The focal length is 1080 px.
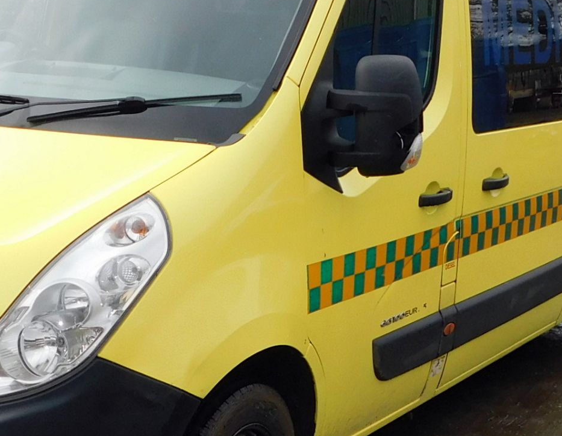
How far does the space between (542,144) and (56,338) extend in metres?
2.86

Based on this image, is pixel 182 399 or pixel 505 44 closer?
pixel 182 399

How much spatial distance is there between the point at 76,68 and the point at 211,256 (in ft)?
3.04

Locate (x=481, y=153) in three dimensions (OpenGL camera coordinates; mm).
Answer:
(762, 246, -4253)

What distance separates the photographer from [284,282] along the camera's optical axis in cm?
315

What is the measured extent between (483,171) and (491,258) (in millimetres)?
397

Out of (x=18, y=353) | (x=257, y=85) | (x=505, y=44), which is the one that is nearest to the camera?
(x=18, y=353)

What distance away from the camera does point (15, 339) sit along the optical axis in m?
2.57

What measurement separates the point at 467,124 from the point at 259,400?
1539mm

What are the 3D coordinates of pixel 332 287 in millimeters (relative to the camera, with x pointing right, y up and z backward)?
(156, -216, -3395)

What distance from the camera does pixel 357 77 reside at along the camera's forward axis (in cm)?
321

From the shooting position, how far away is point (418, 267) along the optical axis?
12.8 feet

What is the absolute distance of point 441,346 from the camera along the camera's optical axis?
4.13 metres

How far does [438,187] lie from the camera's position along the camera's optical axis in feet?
13.0

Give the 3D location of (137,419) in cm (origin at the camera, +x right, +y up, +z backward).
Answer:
(-36, -51, -269)

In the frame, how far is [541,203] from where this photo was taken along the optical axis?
4.89 meters

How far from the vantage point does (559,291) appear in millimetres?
5304

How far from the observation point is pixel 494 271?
4.52m

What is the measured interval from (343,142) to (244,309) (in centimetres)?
64

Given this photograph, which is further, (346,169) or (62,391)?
(346,169)

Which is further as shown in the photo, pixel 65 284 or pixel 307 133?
pixel 307 133

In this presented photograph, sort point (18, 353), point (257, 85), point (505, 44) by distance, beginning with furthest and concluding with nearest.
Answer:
point (505, 44) → point (257, 85) → point (18, 353)

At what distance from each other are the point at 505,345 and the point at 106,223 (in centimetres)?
270
